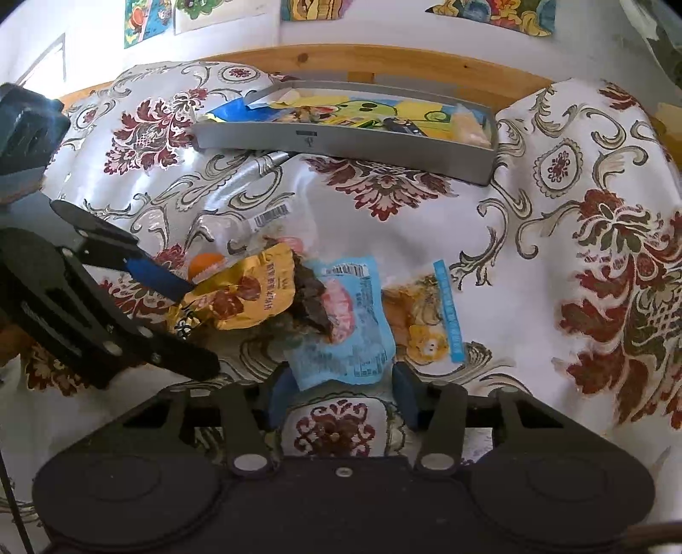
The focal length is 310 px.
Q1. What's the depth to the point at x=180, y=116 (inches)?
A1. 14.2

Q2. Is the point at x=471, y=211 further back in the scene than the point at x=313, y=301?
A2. yep

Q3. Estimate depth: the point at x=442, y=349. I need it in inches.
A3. 7.0

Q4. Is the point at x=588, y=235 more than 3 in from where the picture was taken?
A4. yep

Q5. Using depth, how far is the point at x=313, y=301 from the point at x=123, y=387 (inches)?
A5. 4.9

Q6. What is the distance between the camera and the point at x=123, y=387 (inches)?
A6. 5.8

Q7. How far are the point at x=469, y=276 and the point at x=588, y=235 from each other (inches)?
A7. 3.8

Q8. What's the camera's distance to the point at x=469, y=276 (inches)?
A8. 8.9

